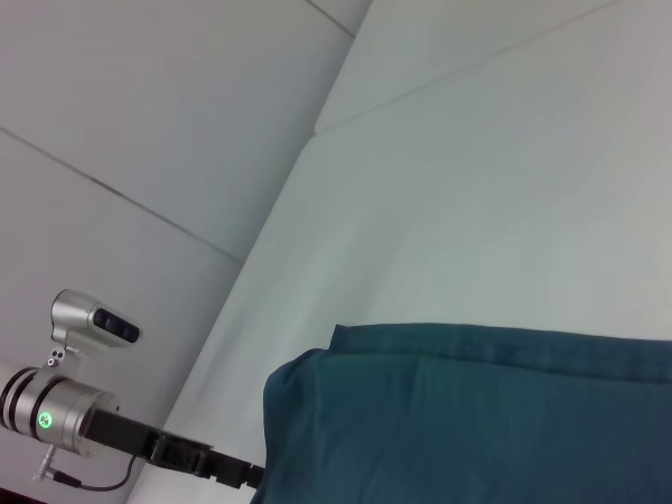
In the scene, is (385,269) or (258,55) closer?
(385,269)

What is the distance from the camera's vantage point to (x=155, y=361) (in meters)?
1.110

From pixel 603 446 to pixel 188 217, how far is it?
879 millimetres

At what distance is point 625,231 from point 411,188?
28.5 cm

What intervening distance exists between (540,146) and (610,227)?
0.401 feet

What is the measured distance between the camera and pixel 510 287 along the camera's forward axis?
0.456m

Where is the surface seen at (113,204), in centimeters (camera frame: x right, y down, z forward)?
(-34.7, -7.4, 107.1)

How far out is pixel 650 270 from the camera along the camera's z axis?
36.4cm

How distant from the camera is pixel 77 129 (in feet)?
3.410

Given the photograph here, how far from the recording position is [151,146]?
1079mm

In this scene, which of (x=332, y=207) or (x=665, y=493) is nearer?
(x=665, y=493)

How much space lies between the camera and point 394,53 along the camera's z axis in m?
0.895

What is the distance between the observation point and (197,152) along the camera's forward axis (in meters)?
1.105

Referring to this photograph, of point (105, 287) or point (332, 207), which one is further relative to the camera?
point (105, 287)

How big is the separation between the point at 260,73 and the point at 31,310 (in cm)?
51.4

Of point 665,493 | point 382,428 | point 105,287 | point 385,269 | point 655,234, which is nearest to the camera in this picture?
point 665,493

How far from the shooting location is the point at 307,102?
1.152 m

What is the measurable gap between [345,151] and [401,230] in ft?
0.918

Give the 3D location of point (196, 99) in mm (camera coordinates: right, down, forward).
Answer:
(-223, -244, 1093)

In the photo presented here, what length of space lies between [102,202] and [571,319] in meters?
0.843

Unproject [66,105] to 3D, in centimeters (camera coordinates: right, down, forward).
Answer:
(-40.2, -21.8, 102.9)

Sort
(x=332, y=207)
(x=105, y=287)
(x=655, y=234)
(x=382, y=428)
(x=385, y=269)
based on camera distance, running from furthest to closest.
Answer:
(x=105, y=287) > (x=332, y=207) > (x=385, y=269) > (x=382, y=428) > (x=655, y=234)

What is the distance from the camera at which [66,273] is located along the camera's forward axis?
3.459ft
